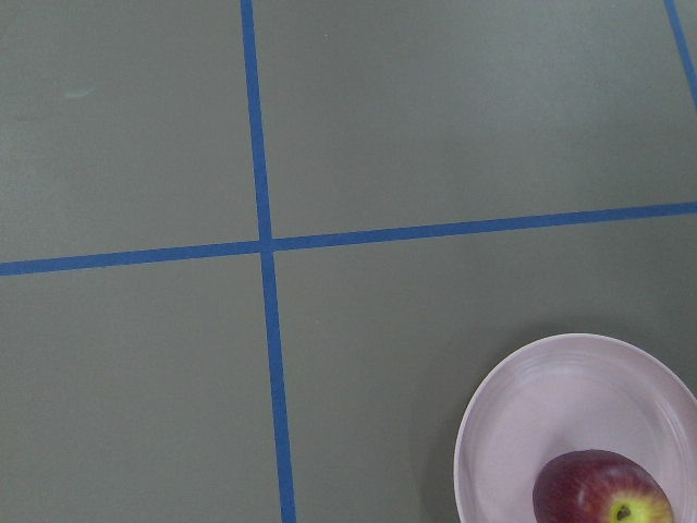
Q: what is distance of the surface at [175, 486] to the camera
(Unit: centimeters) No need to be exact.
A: It's roughly 36 cm from the lens.
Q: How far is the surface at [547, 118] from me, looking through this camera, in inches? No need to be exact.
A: The camera is 18 in from the surface at [547, 118].
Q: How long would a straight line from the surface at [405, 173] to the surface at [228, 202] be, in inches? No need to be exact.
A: Around 6 in, point to point.
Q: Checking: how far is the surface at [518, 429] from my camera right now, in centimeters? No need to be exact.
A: Its depth is about 38 cm.
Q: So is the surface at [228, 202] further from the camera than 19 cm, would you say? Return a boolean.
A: True
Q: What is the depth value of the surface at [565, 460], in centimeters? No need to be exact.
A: Maybe 35 cm.
